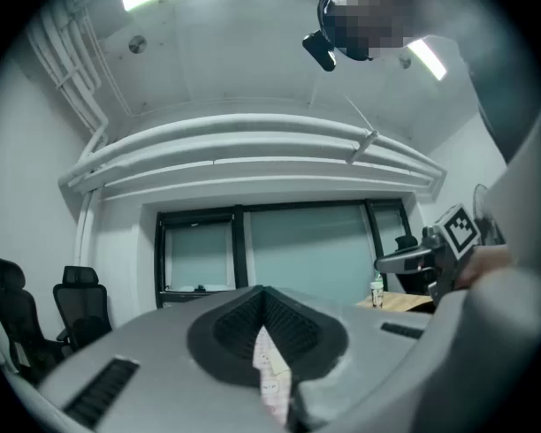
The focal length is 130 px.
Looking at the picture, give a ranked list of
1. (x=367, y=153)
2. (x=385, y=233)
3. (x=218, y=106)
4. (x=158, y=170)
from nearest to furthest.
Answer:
(x=158, y=170)
(x=367, y=153)
(x=218, y=106)
(x=385, y=233)

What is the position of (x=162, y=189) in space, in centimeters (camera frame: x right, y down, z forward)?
(-102.7, -26.5, 104.7)

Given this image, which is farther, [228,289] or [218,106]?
[218,106]

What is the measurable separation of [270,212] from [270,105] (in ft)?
4.471

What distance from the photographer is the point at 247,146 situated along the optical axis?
0.892 metres

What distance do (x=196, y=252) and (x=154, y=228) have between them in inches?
20.96

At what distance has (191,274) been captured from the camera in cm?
116.8

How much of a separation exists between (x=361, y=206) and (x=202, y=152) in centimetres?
196.0

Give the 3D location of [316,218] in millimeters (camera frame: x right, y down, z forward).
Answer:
(546, 25, 1527)

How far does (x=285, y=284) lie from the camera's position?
1.257 metres

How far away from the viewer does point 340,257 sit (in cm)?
141.4

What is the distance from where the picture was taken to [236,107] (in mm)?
1337

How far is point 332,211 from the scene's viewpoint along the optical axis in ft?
5.199

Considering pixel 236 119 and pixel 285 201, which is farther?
pixel 285 201

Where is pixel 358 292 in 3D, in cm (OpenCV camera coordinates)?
(106.3, 90.9, 130.5)

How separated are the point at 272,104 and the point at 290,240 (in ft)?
5.584

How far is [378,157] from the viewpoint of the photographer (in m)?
1.132

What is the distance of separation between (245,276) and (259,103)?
1.992 meters

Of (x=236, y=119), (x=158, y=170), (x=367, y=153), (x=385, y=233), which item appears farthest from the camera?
(x=385, y=233)

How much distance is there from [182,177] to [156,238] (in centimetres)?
70.8

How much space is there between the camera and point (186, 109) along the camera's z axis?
1254mm

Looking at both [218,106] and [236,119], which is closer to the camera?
[236,119]

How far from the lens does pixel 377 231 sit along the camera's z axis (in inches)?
58.62
